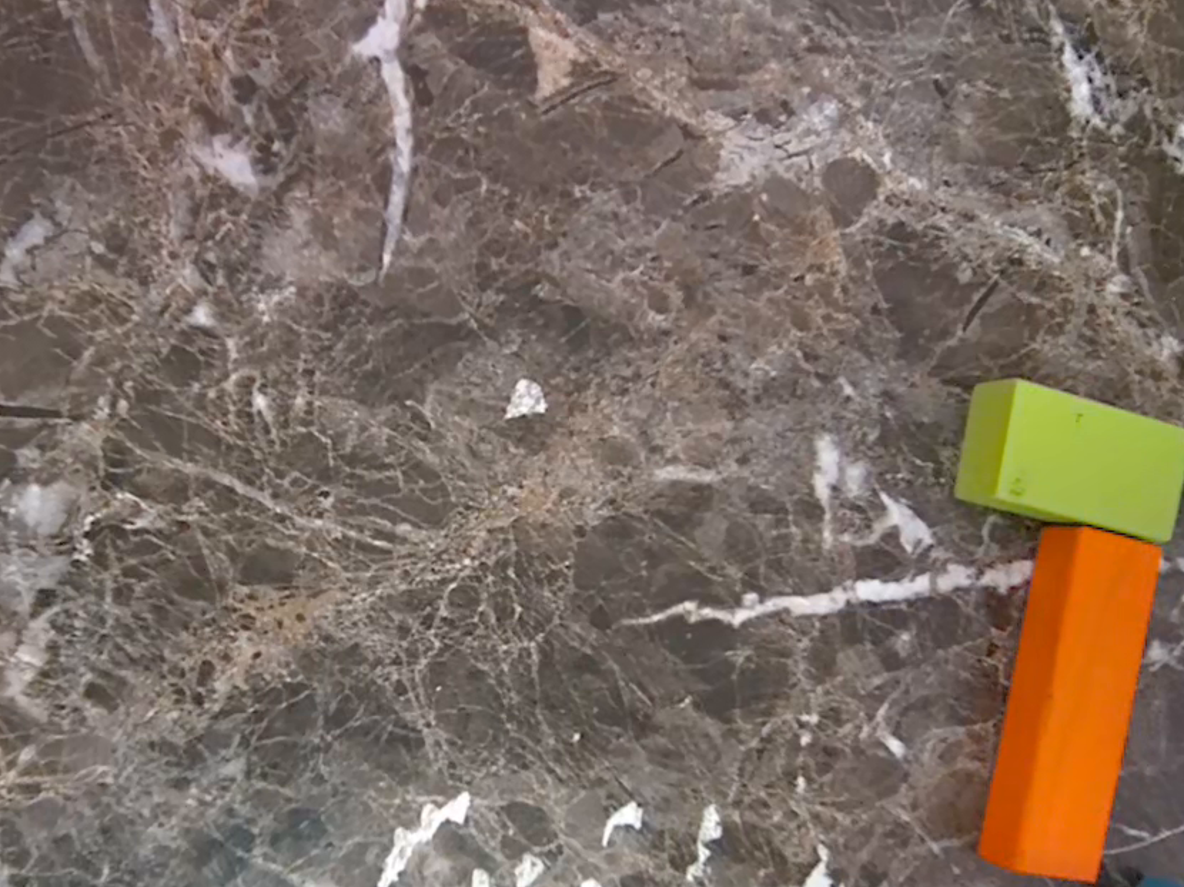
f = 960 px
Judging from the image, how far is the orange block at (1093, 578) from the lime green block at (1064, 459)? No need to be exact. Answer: 3 centimetres
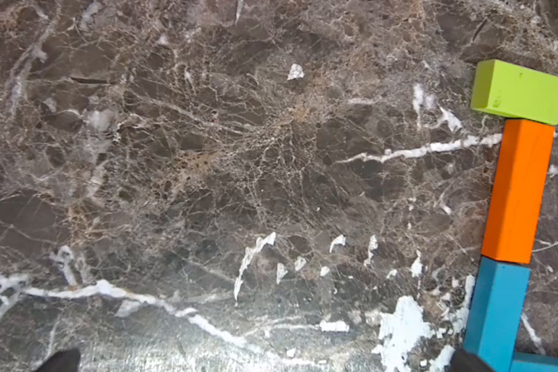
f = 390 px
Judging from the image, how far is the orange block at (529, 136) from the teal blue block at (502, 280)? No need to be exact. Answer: 9 centimetres
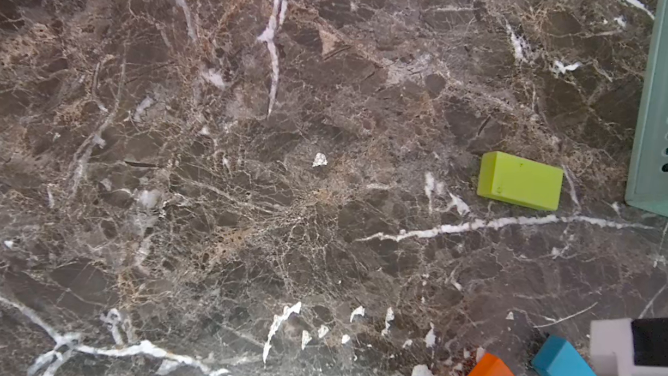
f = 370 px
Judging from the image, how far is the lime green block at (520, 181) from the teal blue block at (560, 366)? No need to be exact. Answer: 14 centimetres
